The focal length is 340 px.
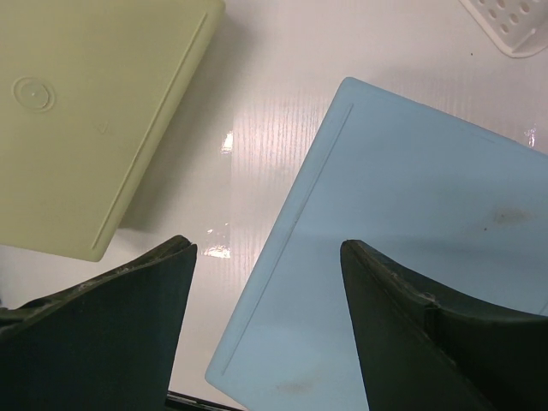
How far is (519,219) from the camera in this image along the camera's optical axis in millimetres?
207

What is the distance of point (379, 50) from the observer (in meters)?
0.297

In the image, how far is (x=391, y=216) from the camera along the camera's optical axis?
0.228 metres

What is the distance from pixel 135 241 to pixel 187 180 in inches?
3.87

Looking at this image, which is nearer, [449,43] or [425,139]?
[425,139]

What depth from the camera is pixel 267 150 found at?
1.094ft

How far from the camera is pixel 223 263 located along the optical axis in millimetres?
357

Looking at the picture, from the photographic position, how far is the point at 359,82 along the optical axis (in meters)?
0.229

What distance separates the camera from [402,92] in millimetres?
294

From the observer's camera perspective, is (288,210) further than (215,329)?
No

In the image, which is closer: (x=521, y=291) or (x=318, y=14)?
(x=521, y=291)

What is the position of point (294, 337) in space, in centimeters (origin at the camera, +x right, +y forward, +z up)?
(1.7, 25.3, -10.2)

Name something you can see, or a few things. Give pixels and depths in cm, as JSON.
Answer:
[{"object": "light blue container", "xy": [411, 240], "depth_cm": 22.6}]

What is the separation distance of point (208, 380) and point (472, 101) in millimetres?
321

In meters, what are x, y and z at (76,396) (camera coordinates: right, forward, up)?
(-0.039, 0.066, -0.039)

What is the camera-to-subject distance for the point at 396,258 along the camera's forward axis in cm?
23.0

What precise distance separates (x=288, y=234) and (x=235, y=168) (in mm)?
123
